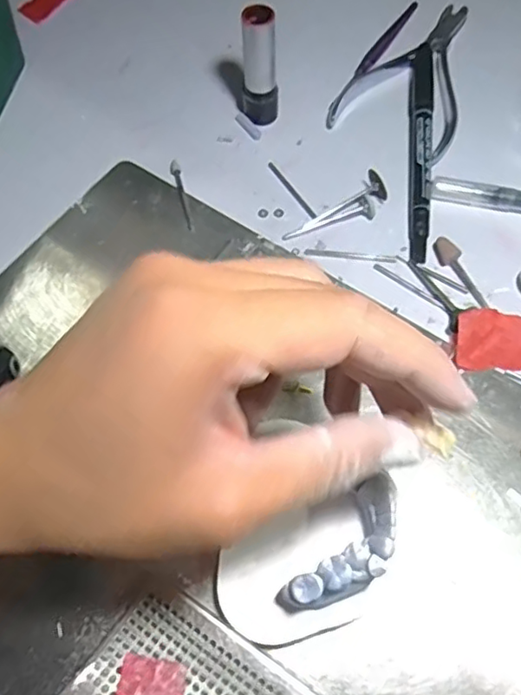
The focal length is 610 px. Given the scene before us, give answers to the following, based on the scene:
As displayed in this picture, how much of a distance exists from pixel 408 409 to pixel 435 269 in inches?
4.81

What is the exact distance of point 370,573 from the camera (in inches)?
8.06

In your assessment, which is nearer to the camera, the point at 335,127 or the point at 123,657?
the point at 123,657

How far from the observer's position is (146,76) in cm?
35.2

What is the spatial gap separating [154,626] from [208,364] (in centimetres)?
12.4

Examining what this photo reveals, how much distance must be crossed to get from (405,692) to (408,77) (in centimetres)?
30.6

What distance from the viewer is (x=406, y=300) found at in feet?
0.936

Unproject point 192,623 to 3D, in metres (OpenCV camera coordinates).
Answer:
(-0.025, 0.099, 0.219)

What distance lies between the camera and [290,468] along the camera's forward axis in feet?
0.544

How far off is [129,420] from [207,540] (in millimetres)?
41

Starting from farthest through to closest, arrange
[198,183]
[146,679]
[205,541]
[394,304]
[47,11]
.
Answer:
1. [47,11]
2. [198,183]
3. [394,304]
4. [146,679]
5. [205,541]

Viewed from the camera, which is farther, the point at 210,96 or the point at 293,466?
the point at 210,96

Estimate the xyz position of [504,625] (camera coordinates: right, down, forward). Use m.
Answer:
(0.091, 0.103, 0.222)

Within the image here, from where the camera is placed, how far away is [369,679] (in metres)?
0.215

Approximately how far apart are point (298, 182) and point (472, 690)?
0.238 m

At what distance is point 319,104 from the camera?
33.8 cm

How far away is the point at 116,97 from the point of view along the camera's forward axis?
0.341 meters

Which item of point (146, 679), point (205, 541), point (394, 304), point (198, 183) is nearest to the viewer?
point (205, 541)

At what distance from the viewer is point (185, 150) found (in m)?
0.328

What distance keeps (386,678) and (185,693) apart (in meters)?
0.071

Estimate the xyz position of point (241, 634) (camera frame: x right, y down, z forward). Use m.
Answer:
(-0.007, 0.103, 0.217)

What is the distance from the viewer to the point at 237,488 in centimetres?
15.9

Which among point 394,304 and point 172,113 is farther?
point 172,113
